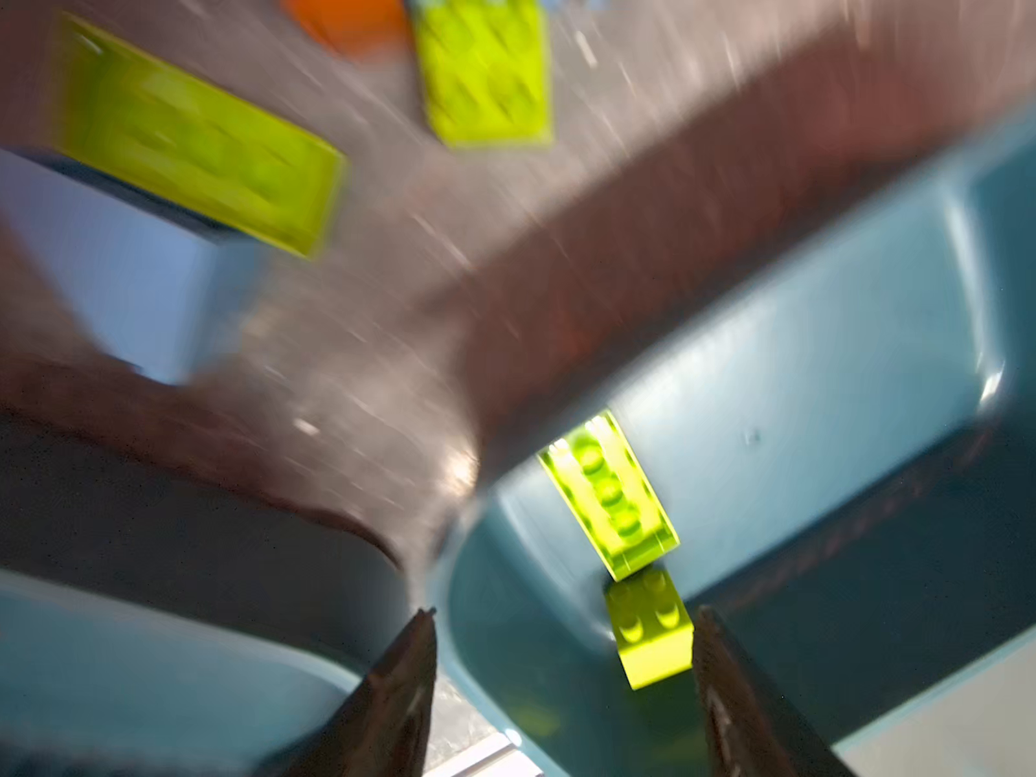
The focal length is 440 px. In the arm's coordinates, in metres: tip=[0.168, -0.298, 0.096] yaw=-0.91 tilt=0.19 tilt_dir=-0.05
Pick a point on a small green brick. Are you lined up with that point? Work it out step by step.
Small green brick: at (589, 460)
Spot straight below the gripper: (535, 461)
Offset right in the image ≈ 0.021 m
Offset up in the image ≈ -0.001 m
Image right, in the arm's axes = (cos(yaw), sin(yaw)) = (cos(-0.91), sin(-0.91)) = (0.614, -0.790)
Image up, in the arm's axes = (-sin(yaw), cos(yaw)) = (0.790, 0.614)
Move = offset right × image right + offset up × image up = 0.021 × (0.614, -0.790) + (-0.001) × (0.790, 0.614) = (0.012, -0.017) m
New position = tip + move = (0.168, -0.298) + (0.012, -0.017) = (0.180, -0.315) m
Length of the move = √(0.012² + (-0.017)²) = 0.021 m
Lined up (within 0.02 m)? 0.021 ≥ 0.02, so no
